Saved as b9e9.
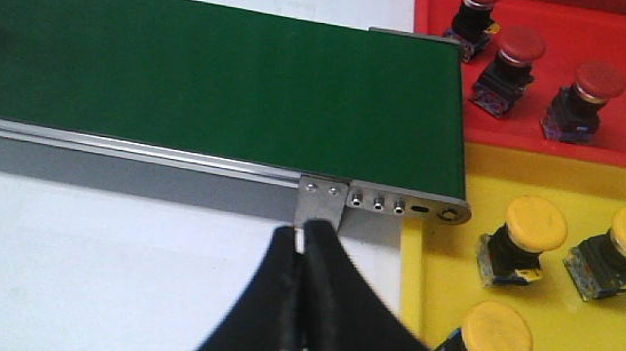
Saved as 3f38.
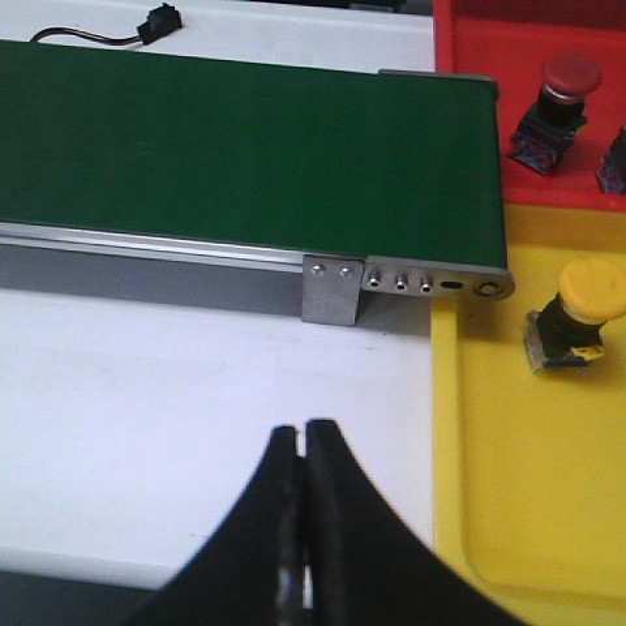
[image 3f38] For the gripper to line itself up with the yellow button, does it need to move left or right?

Right

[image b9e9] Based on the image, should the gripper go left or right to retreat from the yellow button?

Left

